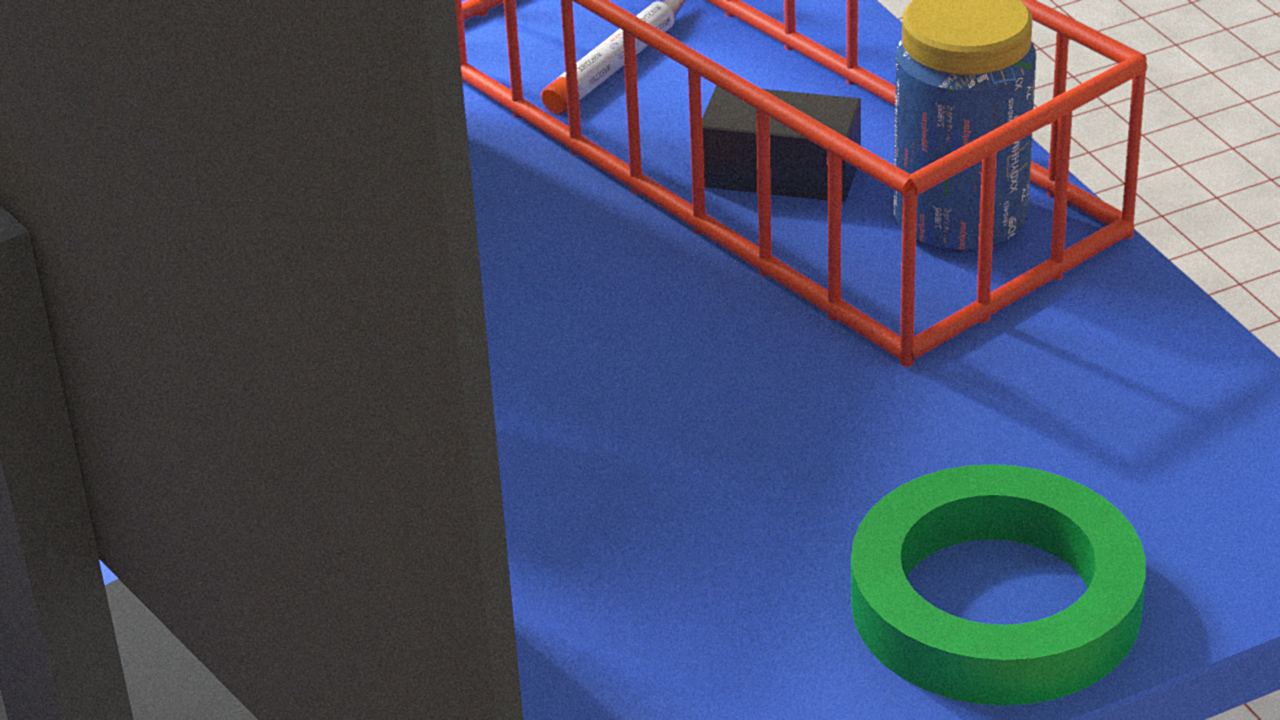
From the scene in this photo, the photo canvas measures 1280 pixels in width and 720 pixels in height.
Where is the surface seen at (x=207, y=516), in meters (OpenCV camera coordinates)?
(-0.128, 0.046, 0.824)

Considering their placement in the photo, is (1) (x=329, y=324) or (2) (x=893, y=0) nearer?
(1) (x=329, y=324)

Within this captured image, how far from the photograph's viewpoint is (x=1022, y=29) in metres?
1.232

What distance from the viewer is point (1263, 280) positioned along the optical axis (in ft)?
7.839

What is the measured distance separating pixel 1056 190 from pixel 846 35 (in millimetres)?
195

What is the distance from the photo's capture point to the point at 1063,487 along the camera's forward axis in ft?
3.674

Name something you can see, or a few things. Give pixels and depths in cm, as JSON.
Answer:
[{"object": "marker", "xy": [607, 57], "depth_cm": 141.7}]

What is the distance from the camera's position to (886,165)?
1177mm

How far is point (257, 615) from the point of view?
82.5cm

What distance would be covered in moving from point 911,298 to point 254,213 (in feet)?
1.791

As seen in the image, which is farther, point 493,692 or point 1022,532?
point 1022,532

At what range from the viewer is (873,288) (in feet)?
4.176

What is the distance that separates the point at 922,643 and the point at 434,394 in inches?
17.06

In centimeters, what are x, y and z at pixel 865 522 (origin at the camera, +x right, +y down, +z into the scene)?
(9.0, 6.5, 110.8)

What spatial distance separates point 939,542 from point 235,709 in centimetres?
29.0

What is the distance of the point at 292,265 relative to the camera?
0.696 m

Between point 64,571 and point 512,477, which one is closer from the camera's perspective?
point 64,571

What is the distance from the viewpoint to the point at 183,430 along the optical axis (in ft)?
2.658
